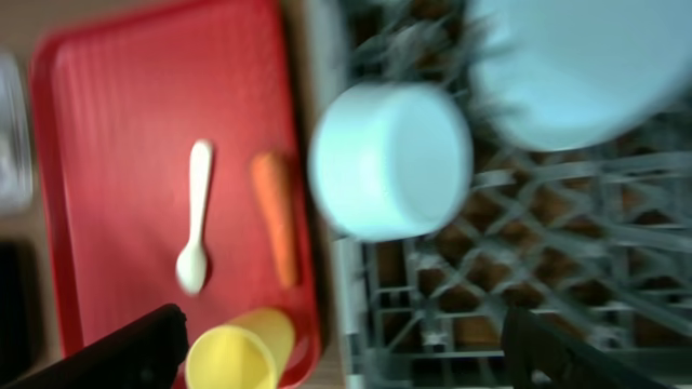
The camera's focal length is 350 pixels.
Which side should I shove the smooth yellow cup from, right or left, so it slides out of the frame across the closer side edge?
Right
Does the smooth yellow cup appear somewhere other than left of the photo's centre?
No
If the camera pans right, will the red tray located at (157, 79) drift toward the middle of the frame?
No
